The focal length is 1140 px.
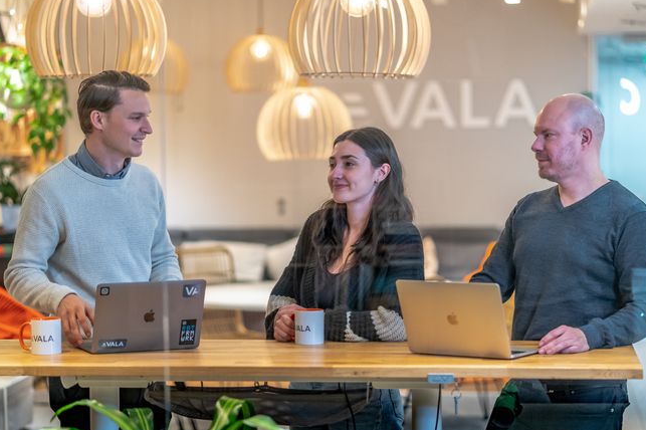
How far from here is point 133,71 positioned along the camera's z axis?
12.4ft

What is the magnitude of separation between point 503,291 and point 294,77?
1.04 meters

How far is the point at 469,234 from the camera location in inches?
146

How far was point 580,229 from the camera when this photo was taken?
10.2 feet

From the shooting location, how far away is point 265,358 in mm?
2932

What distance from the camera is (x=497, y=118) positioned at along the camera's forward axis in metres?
3.67

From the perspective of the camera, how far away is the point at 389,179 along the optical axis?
134 inches

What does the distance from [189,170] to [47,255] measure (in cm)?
72

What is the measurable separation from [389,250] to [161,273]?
702mm

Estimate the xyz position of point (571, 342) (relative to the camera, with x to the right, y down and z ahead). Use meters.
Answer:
(0.63, 0.32, 2.90)

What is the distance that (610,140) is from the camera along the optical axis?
356 centimetres

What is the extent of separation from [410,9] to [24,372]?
1.67 meters

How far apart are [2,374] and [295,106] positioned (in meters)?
1.37

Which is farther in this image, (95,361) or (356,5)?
(356,5)

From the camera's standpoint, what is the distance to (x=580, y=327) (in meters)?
3.00

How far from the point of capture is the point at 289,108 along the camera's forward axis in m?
3.78

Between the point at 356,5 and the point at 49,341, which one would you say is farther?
the point at 356,5

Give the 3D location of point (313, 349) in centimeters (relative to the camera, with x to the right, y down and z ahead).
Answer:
(-2, 36, 304)

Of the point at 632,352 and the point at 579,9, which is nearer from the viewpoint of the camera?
the point at 632,352

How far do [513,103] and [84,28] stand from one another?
1441mm

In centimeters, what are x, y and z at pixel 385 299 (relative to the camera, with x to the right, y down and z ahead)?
(18, 24, 323)
